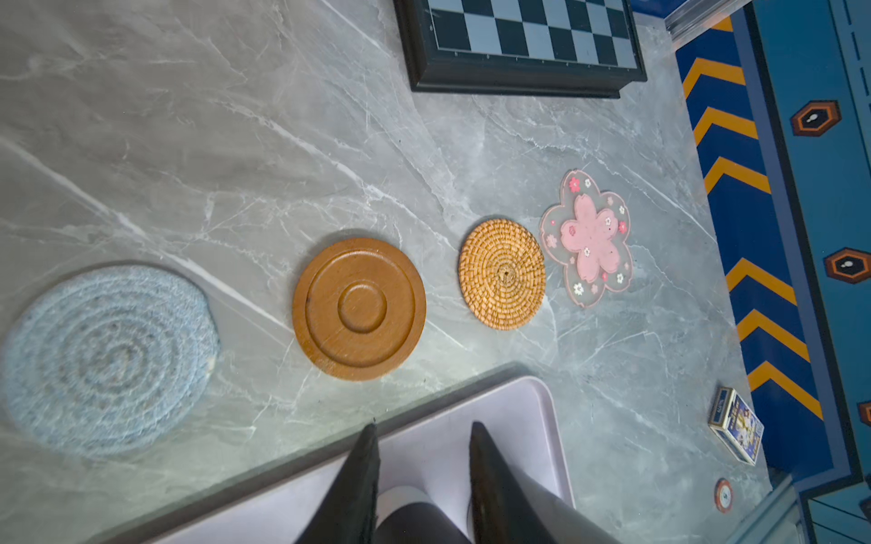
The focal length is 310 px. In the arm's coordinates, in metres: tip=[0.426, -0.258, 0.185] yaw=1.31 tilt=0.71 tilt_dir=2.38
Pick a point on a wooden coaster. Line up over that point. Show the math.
Wooden coaster: pixel (358, 297)
Where the gripper would land: (342, 366)
Error right in the image ≈ 0.011 m
Error up in the image ≈ 0.051 m
Image right, in the arm's axes = (cos(yaw), sin(yaw)) = (cos(1.31), sin(1.31)) = (0.258, 0.966)
Image up, in the arm's axes = (-sin(yaw), cos(yaw)) = (-0.966, 0.258)
Move = error right × image right + error up × image up = 0.011 × (0.258, 0.966) + 0.051 × (-0.966, 0.258) = (-0.046, 0.024) m
New position = tip + move = (0.426, -0.258) + (-0.046, 0.024) = (0.380, -0.234) m
Length of the move = √((-0.046)² + 0.024²) = 0.052 m
Lined up before the move (within 0.02 m)? 0.052 ≥ 0.02, so no
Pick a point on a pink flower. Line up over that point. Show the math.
Pink flower: pixel (588, 233)
Where the gripper would land: (342, 366)
Error right in the image ≈ 0.289 m
Error up in the image ≈ 0.129 m
Image right, in the arm's axes = (cos(yaw), sin(yaw)) = (cos(1.31), sin(1.31)) = (0.258, 0.966)
Image up, in the arm's axes = (-sin(yaw), cos(yaw)) = (-0.966, 0.258)
Move = error right × image right + error up × image up = 0.289 × (0.258, 0.966) + 0.129 × (-0.966, 0.258) = (-0.050, 0.312) m
New position = tip + move = (0.426, -0.258) + (-0.050, 0.312) = (0.376, 0.054) m
Length of the move = √((-0.050)² + 0.312²) = 0.316 m
Lined up before the move (within 0.02 m)? 0.316 ≥ 0.02, so no
